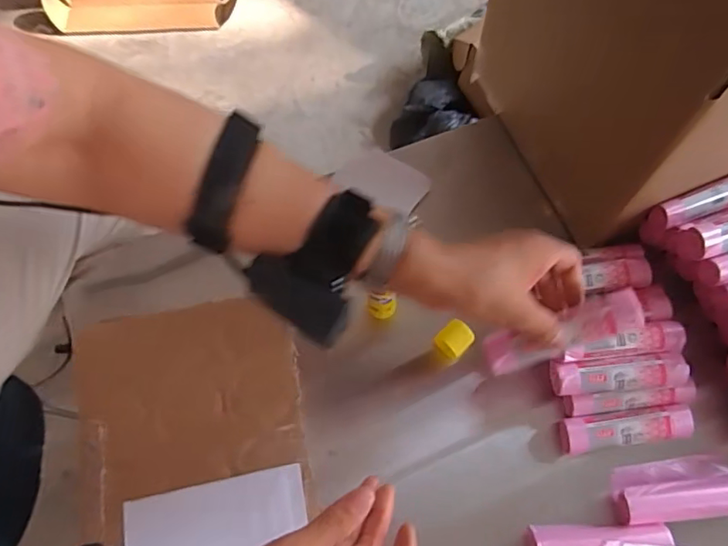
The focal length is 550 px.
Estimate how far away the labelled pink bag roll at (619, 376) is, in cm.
52.2
